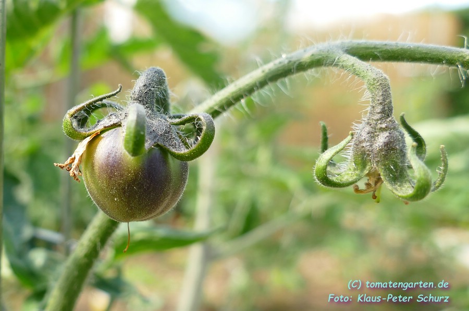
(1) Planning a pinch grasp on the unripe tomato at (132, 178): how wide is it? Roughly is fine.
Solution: 1 cm
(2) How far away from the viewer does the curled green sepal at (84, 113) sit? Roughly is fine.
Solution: 7 cm
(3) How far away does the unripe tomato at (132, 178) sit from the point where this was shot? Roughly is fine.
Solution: 7 cm
